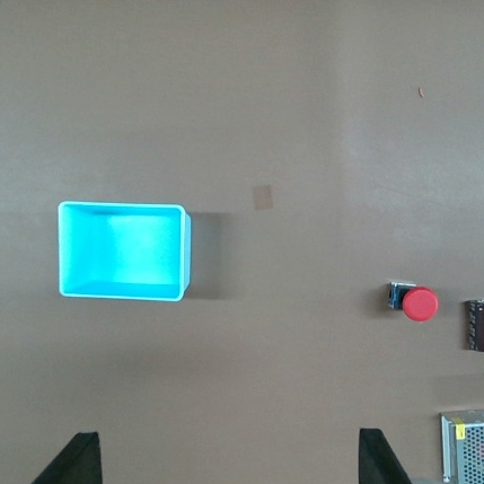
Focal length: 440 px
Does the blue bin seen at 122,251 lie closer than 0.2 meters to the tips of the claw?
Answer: no
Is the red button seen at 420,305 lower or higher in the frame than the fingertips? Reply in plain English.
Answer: The red button seen at 420,305 is higher in the frame.
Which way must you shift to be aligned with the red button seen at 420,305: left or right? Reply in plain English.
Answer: Relative to the gripper, the red button seen at 420,305 is on the right.
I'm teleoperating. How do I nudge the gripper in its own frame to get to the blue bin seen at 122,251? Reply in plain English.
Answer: Measured from the fingertips in the gripper frame, the blue bin seen at 122,251 lies 0.165 meters left, 0.059 meters up and 0.398 meters forward.
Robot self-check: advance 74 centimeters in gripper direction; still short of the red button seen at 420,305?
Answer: no
